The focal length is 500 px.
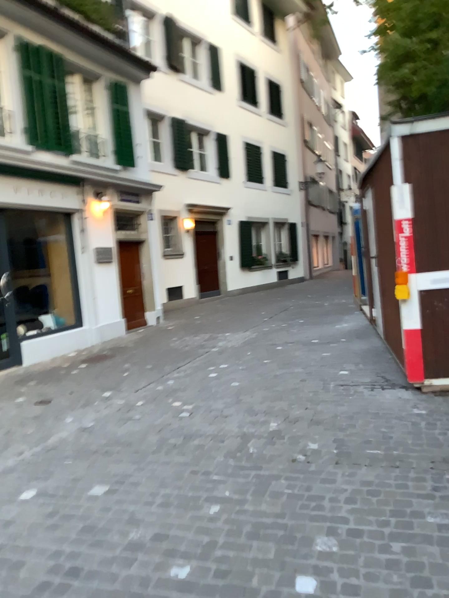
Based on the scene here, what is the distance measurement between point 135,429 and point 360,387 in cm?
214

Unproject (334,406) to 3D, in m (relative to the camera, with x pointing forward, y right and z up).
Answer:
(4.31, 0.96, -0.99)

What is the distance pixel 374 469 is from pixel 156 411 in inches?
90.1

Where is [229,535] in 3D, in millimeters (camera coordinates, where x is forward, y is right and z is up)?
(2514, 29, -1229)

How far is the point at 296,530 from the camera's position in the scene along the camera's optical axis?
8.15ft

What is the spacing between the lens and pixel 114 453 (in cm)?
378

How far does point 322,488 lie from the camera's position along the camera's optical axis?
9.45ft

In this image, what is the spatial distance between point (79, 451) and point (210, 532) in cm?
172

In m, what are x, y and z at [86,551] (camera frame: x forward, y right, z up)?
(2.51, -0.69, -1.31)

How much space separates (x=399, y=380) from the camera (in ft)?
15.9

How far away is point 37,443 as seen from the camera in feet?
13.7

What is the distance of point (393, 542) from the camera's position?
90.3 inches

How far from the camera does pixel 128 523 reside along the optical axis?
8.97 feet

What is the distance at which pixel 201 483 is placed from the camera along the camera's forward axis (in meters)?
3.12

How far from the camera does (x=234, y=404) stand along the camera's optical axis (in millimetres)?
4711
